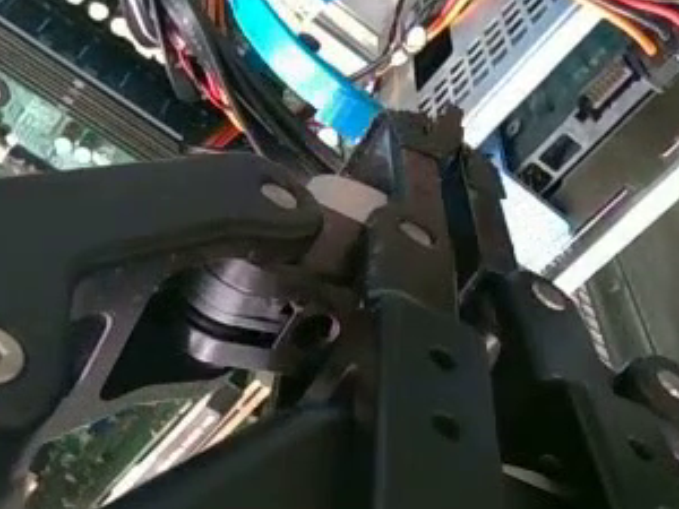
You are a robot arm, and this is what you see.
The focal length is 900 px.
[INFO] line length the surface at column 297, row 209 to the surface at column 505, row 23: 5 in
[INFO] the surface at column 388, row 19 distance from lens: 12 in
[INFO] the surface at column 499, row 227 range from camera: 6 in
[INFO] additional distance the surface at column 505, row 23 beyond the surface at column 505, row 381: 4 in
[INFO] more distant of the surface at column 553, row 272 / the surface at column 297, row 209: The surface at column 553, row 272
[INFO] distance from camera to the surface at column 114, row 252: 4 in
